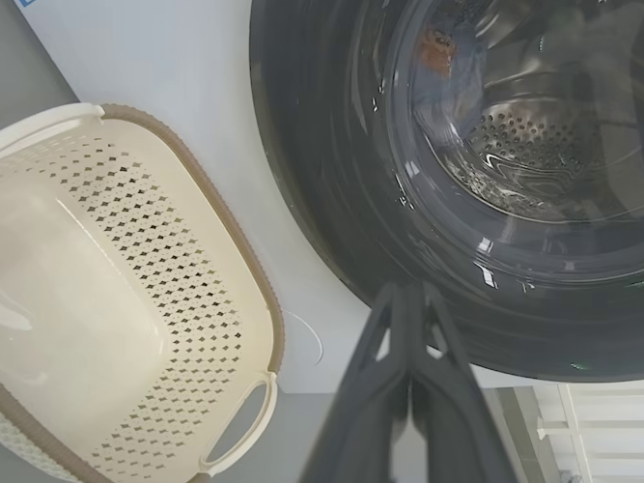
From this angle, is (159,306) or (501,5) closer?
(501,5)

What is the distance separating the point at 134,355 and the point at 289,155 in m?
0.280

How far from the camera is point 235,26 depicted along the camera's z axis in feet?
1.235

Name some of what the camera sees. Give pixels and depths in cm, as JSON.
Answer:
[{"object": "clothes", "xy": [440, 62], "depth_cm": 35.5}]

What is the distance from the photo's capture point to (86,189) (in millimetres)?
478

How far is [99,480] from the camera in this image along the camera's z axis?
33.0 centimetres

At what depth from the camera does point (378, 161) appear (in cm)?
38.3

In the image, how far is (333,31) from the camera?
0.318 meters

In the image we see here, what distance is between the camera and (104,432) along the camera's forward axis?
18.74 inches

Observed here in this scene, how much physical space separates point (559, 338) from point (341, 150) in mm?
244

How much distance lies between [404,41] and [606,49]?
0.152m

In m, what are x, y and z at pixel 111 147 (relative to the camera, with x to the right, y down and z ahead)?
(-0.172, -0.079, 0.429)

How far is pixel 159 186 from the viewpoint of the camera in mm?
461

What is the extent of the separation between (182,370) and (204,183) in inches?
8.06

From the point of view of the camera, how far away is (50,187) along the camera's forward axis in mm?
469

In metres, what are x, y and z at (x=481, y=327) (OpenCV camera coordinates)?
(0.139, 0.078, 0.404)

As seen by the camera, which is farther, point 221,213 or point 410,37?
point 221,213
